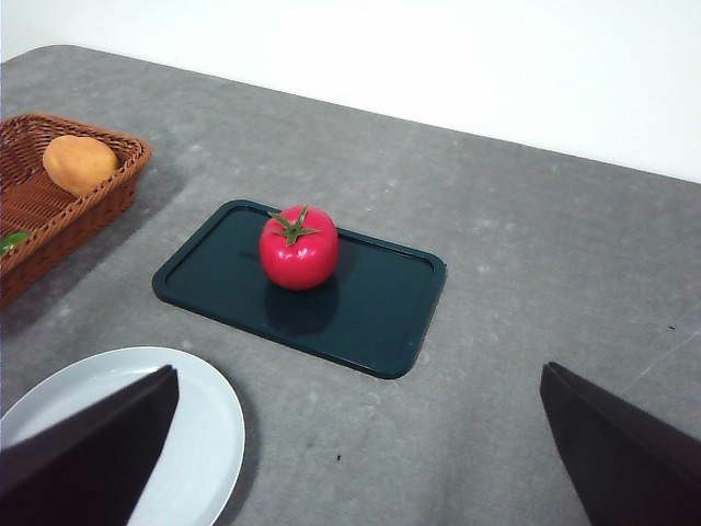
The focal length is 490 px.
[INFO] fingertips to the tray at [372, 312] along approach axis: 32 centimeters
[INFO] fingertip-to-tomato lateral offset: Left: 6 centimeters
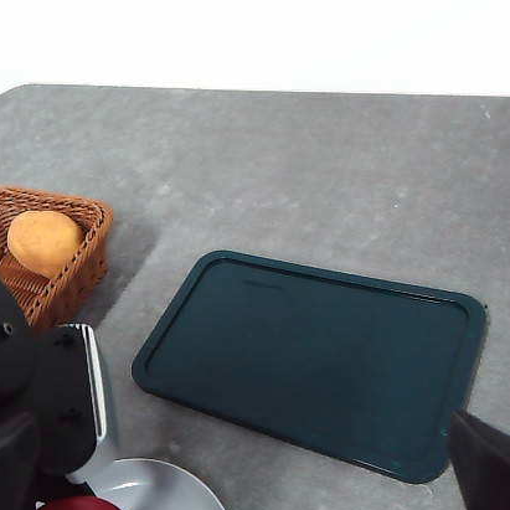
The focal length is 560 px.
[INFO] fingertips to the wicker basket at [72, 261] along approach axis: 39 centimeters
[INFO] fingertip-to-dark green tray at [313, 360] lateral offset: Right: 6 centimeters
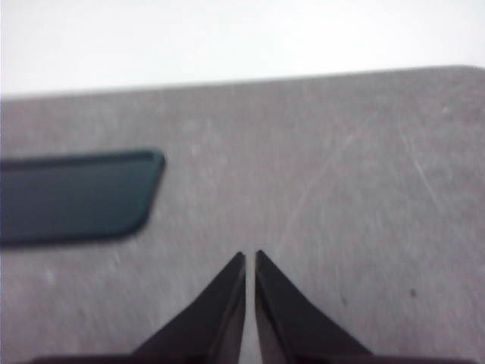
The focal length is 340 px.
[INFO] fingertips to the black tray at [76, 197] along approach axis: 24 centimeters
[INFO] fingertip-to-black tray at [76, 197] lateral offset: Left: 19 centimeters
